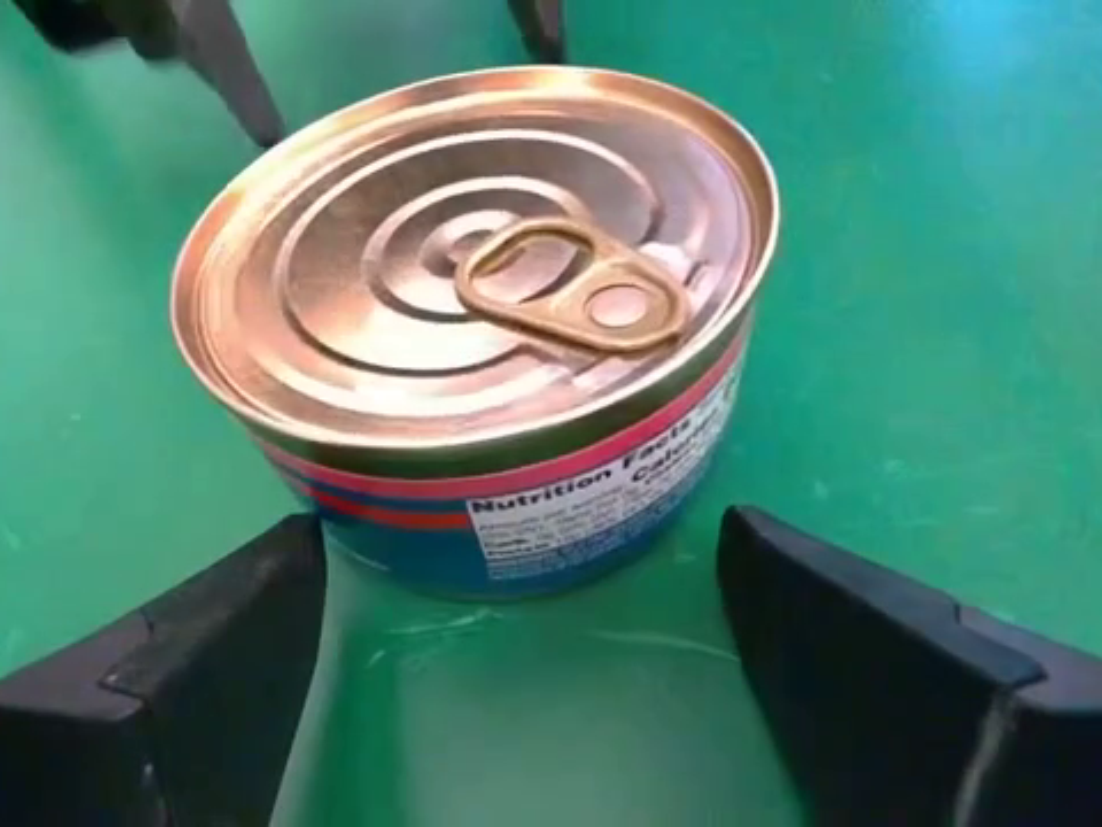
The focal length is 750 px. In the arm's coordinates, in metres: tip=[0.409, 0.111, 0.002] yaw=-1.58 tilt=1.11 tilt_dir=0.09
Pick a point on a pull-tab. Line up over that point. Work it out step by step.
Pull-tab: at (581, 281)
Going straight down, the gripper lands at: (527, 541)
Error right in the picture ≈ 0.013 m
Error up in the picture ≈ 0.013 m
Picture right, in the arm's axes = (cos(yaw), sin(yaw)) = (cos(-1.58), sin(-1.58)) = (-0.009, -1.000)
Picture up, in the arm's axes = (-sin(yaw), cos(yaw)) = (1.000, -0.009)
Move = error right * picture right + error up * picture up = 0.013 * (-0.009, -1.000) + 0.013 * (1.000, -0.009) = (0.013, -0.013) m
Goal = tip + move = (0.409, 0.111) + (0.013, -0.013) = (0.422, 0.098) m
Distance to move = sqrt(0.013^2 + (-0.013)^2) = 0.018 m
Lined up already (within 0.02 m)? 0.018 < 0.02, so yes
